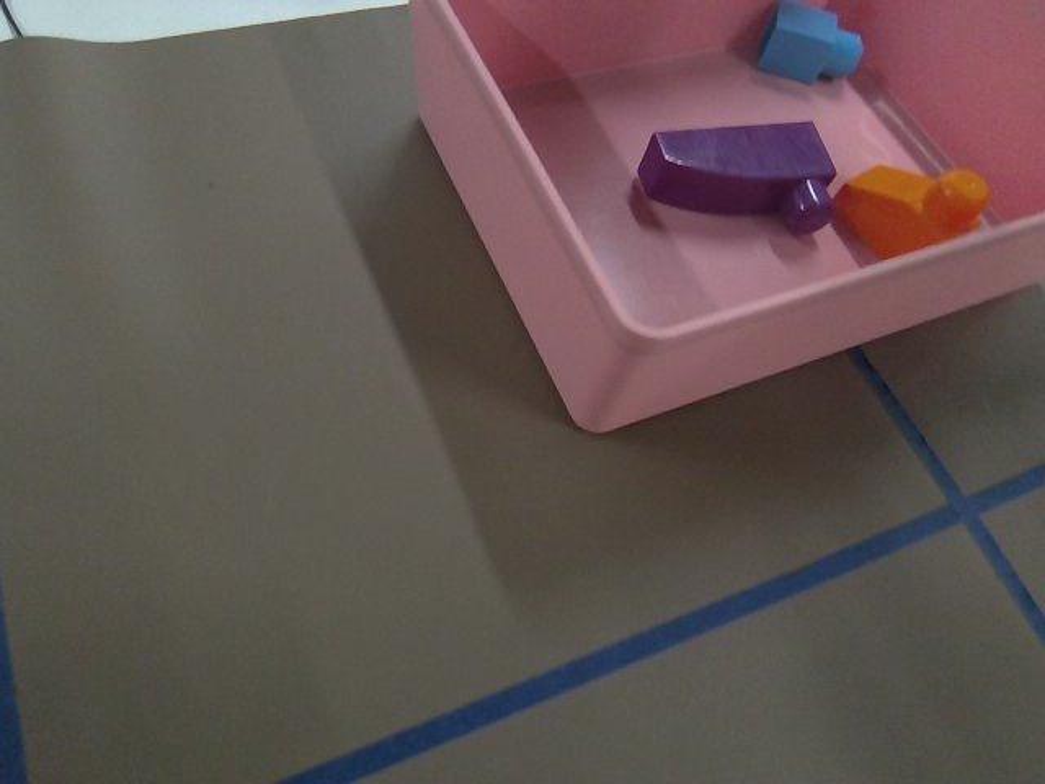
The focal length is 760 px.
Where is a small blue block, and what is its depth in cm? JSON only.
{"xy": [807, 48], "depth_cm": 46.4}
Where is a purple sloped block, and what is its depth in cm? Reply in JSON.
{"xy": [745, 170], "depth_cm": 39.4}
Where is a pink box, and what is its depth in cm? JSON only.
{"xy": [655, 306], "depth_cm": 38.6}
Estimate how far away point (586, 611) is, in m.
0.310
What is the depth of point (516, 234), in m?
0.325
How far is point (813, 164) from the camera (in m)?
0.401
